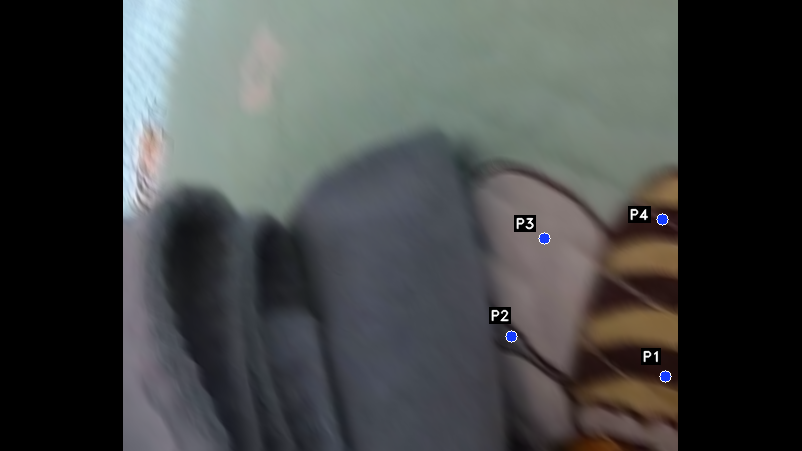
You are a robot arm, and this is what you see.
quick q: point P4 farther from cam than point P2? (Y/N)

N

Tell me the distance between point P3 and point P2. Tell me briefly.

2.8 centimetres or so.

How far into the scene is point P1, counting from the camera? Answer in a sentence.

It's roughly 12.1 centimetres from the lens.

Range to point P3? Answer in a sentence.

Its depth is about 15.7 centimetres.

